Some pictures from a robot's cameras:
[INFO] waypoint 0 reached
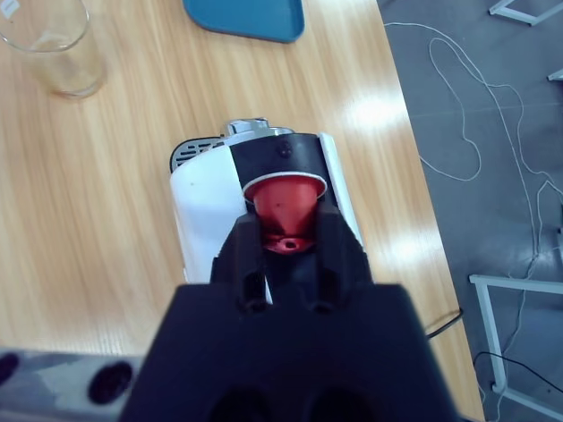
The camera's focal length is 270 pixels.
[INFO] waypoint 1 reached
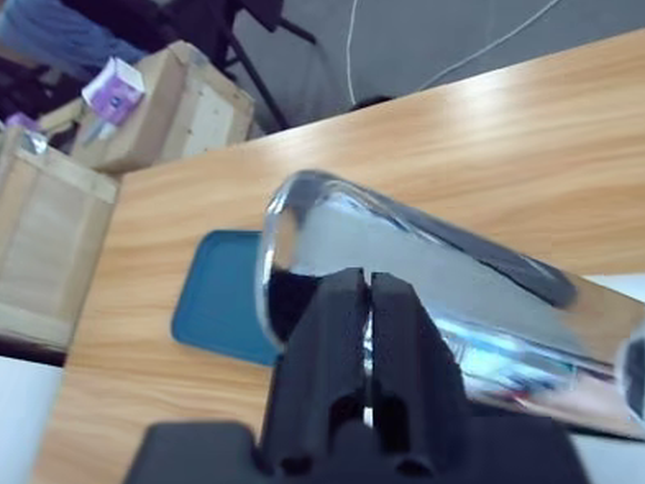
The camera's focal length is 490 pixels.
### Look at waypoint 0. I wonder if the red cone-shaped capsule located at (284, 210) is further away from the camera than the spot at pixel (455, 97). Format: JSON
{"result": false}

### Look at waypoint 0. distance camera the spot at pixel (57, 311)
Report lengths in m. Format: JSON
{"result_m": 0.259}

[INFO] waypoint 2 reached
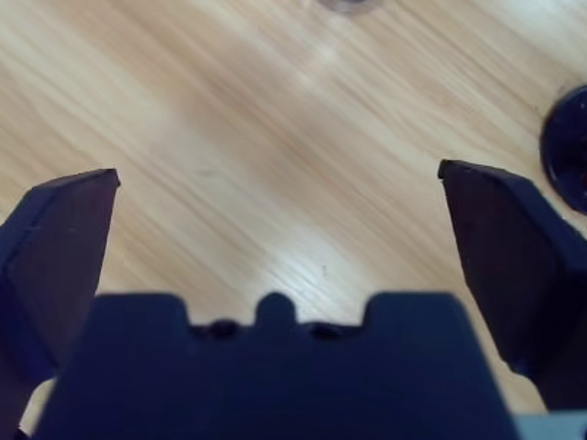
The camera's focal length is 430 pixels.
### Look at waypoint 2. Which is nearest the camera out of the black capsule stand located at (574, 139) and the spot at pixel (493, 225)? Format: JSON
{"result": "spot at pixel (493, 225)"}

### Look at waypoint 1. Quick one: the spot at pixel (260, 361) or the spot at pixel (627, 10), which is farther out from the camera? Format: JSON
{"result": "spot at pixel (627, 10)"}

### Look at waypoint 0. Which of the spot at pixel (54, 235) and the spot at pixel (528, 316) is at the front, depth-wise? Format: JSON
{"result": "spot at pixel (54, 235)"}

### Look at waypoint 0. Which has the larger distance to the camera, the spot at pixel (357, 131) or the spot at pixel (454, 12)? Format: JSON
{"result": "spot at pixel (454, 12)"}

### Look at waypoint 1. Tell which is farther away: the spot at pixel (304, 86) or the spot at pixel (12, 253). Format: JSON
{"result": "spot at pixel (304, 86)"}

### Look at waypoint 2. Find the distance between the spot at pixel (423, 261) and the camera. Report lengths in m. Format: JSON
{"result_m": 0.338}

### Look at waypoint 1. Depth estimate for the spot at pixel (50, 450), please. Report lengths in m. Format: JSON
{"result_m": 0.778}

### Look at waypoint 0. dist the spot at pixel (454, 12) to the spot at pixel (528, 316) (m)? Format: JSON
{"result_m": 2.281}

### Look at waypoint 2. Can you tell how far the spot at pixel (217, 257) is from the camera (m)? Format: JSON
{"result_m": 0.323}

